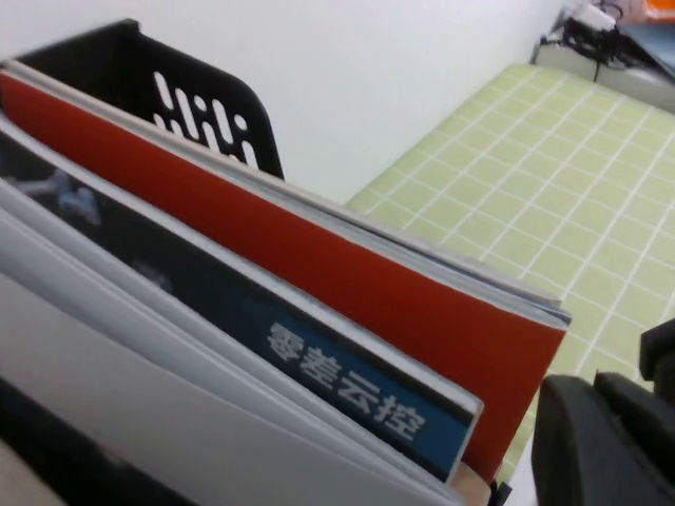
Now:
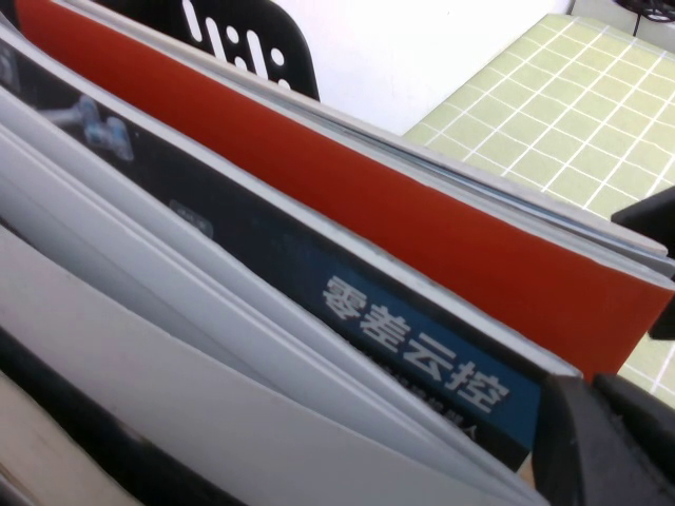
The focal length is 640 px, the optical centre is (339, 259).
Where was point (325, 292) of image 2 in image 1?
[269, 337]
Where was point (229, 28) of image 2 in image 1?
[196, 98]
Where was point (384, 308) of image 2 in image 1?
[318, 350]
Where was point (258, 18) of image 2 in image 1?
[223, 89]
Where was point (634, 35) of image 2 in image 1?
[594, 81]
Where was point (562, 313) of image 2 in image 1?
[469, 351]
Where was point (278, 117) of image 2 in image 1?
[228, 187]
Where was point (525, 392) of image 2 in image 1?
[439, 421]
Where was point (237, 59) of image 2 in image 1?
[204, 124]
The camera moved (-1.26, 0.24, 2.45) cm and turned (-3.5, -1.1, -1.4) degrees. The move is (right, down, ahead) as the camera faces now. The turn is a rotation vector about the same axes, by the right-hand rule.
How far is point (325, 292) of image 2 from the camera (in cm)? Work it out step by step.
Match in image 1: (269, 337)
Lens distortion: small
Corrected for the turn = (269, 337) rotated by (3.5, 1.1, 1.4) degrees = (280, 296)
Parallax in x = 280 − 325 = -45 px
Pixels from centre = 280 − 339 = -59 px
Depth = (focal length × move right − pixels from centre × move ahead) / parallax = (640 × (-1.26) − (-59) × 2.45) / (-45) = (-806.4 − (-144.55)) / (-45) = -661.85 / (-45) = 14.7 cm
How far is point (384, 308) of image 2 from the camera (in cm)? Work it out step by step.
Match in image 1: (318, 350)
Lens distortion: small
Corrected for the turn = (318, 350) rotated by (3.5, 1.1, 1.4) degrees = (329, 310)
Parallax in x = 329 − 384 = -55 px
Pixels from centre = 329 − 339 = -10 px
Depth = (focal length × move right − pixels from centre × move ahead) / parallax = (640 × (-1.26) − (-10) × 2.45) / (-55) = (-806.4 − (-24.5)) / (-55) = -781.9 / (-55) = 14.2 cm
